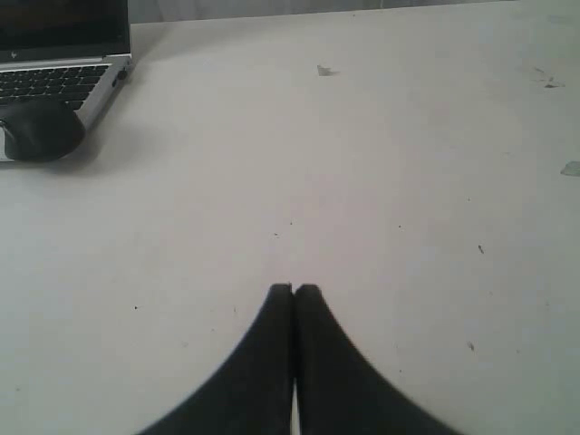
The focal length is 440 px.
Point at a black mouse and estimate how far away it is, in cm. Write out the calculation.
Position in the image: (43, 129)
Endpoints: (39, 100), (47, 160)
Size in pixels = √((47 - 39)² + (160 - 100)²) = 61 px
Real size ≈ 4.9 cm
Depth = focal length · real size / size in pixels = 440 · 4.9 / 61 = 35.3 cm
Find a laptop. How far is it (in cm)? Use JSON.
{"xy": [65, 49], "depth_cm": 53.3}
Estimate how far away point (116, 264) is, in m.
0.307
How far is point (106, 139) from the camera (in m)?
0.435
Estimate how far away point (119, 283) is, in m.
0.294
